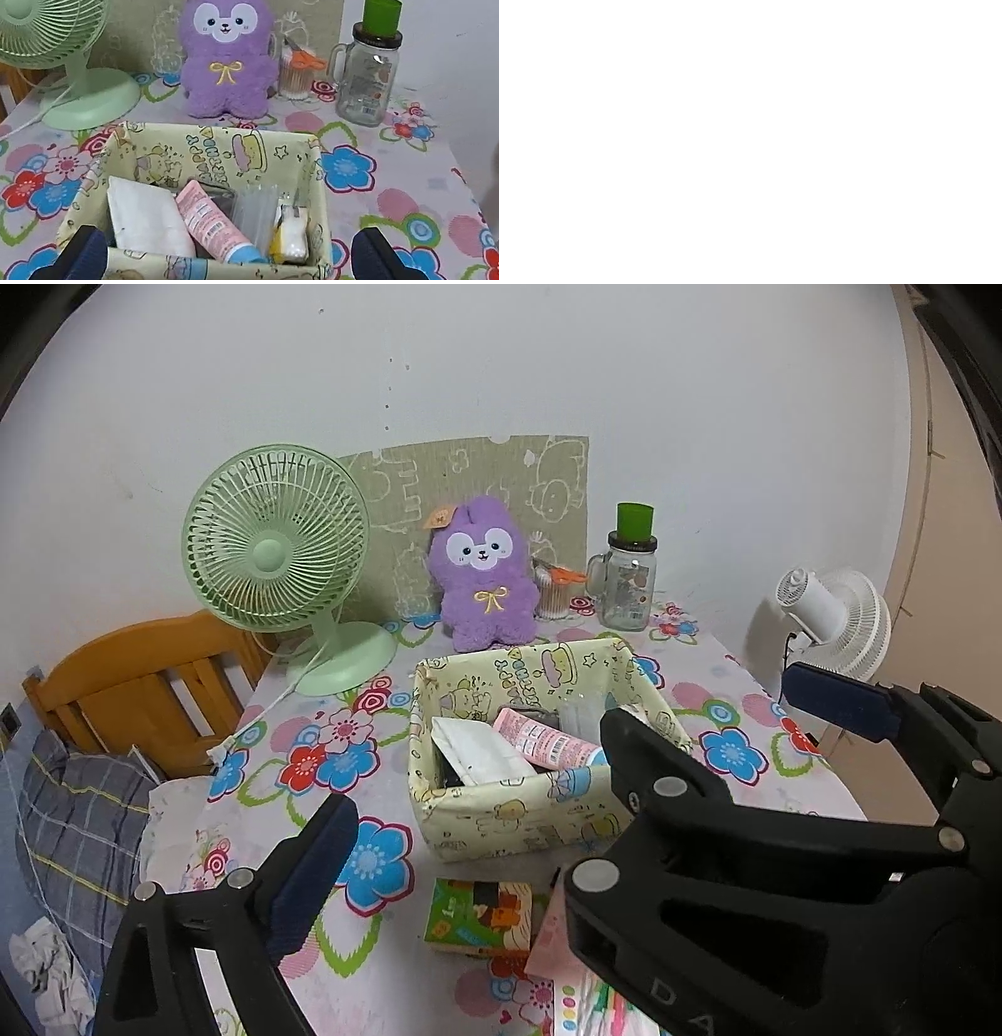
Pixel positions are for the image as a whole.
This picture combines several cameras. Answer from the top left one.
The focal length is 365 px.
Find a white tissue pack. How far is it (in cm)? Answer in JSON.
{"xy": [146, 220], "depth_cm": 29.6}
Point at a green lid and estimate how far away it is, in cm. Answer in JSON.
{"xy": [382, 16], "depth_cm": 43.7}
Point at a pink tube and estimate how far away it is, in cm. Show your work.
Location: (211, 224)
Edge pixels: (201, 245), (230, 220)
Size in the image = √((230 - 201)² + (245 - 220)²) = 38 px
Actual size ≈ 3.3 cm
Distance = focal length × actual size / size in the image = 365 × 3.3 / 38 = 31.7 cm
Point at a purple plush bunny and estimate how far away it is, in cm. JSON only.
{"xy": [226, 52], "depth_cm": 50.1}
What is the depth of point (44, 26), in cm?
38.2
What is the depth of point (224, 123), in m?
0.531
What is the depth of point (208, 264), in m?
0.227
